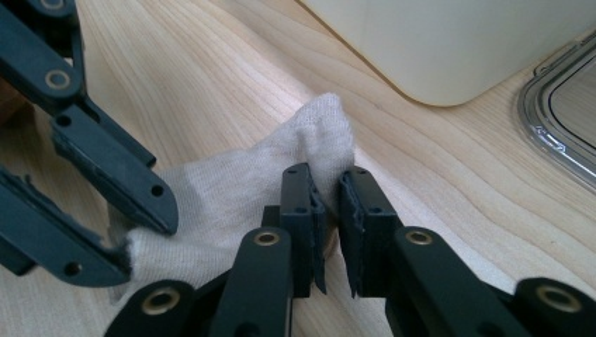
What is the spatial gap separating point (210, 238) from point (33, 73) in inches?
2.39

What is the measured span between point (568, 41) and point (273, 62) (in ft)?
0.537

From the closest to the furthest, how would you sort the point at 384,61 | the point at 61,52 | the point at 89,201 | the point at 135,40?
the point at 61,52 → the point at 89,201 → the point at 384,61 → the point at 135,40

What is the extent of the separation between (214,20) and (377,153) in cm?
13.4

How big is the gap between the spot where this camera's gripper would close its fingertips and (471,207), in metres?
0.066

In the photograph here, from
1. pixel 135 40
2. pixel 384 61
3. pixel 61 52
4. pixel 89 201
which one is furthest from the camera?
pixel 135 40

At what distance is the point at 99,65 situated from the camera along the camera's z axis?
0.172 meters

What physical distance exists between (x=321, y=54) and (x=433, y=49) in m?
0.067

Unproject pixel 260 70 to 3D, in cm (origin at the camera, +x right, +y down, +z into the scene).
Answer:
(-2.0, -5.4, 16.8)

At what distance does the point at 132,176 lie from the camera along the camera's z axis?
0.081 m

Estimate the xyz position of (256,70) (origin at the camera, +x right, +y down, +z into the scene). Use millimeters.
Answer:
(-23, -54, 168)

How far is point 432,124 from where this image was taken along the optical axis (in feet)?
0.489

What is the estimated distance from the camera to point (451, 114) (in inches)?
5.97

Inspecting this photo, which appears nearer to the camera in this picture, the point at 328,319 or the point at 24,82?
the point at 24,82

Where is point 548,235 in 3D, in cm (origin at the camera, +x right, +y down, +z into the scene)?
(10.0, 2.7, 12.1)

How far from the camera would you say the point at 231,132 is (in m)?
0.147

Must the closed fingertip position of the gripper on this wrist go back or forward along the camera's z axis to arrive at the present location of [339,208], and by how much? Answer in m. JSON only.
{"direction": "back", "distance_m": 0.024}

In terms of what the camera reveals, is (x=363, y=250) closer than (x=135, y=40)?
Yes

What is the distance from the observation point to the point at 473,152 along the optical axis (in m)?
0.141

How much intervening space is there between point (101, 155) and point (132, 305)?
46 mm

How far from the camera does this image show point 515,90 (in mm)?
159

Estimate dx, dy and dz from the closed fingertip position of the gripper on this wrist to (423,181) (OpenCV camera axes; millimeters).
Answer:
(46, -1, 21)

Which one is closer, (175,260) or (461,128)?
(175,260)

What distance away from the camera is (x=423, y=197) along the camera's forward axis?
0.425ft

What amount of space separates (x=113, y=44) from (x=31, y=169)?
8.7 centimetres

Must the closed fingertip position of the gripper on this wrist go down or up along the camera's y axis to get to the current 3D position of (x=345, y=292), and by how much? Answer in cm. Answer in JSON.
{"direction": "down", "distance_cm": 3.9}

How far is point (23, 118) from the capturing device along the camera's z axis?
15.2cm
